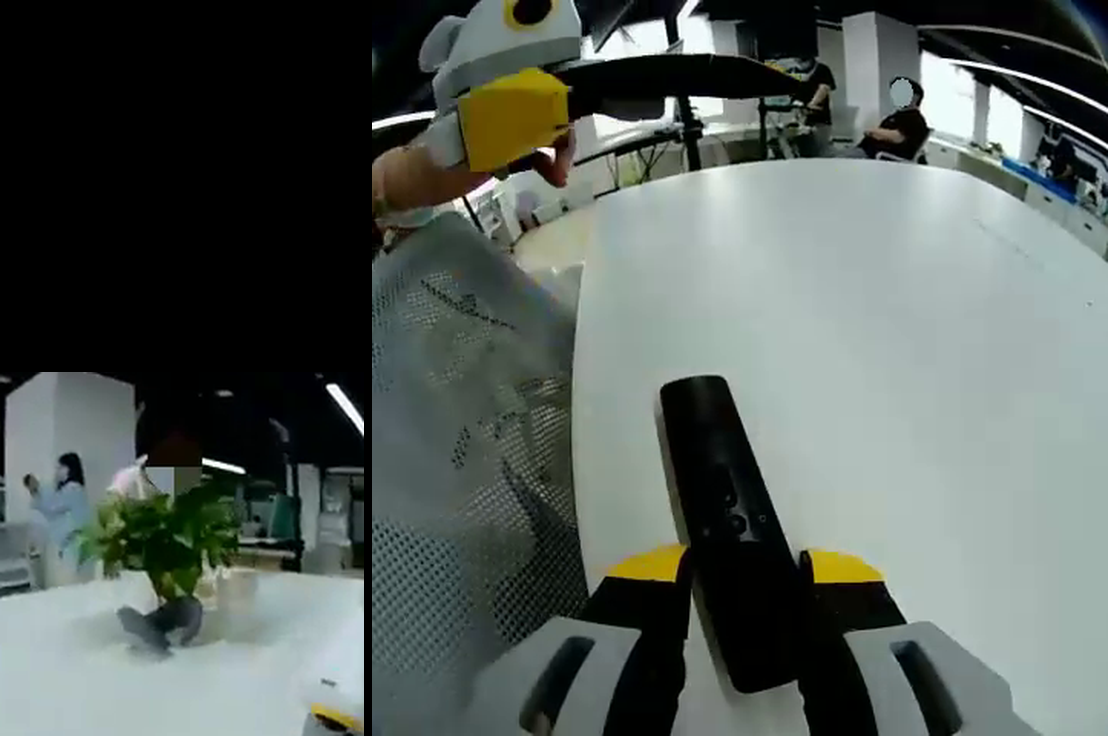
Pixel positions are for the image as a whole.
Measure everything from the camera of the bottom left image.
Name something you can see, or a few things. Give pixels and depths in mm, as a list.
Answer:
- potted plant (157, 552): 730 mm

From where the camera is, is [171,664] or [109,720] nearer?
[109,720]

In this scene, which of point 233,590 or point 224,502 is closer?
point 233,590

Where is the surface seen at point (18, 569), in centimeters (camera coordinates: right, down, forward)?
(-123.3, 10.5, 262.4)

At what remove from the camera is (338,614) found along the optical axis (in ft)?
3.12

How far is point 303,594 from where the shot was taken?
120.6cm

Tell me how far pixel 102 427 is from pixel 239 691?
318.5cm

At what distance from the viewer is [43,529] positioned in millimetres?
2778

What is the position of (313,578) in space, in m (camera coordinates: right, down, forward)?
(0.574, 0.096, 1.541)

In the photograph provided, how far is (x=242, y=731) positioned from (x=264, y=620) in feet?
1.62

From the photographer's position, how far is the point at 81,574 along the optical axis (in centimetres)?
268.2

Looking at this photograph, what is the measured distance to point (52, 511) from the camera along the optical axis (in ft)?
9.00

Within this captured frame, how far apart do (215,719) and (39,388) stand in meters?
3.40

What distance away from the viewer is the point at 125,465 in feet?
11.39

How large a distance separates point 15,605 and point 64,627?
31.0 cm

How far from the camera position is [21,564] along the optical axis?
8.697 feet

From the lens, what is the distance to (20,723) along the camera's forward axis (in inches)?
15.36

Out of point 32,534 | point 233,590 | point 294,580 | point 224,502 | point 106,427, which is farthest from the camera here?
point 106,427
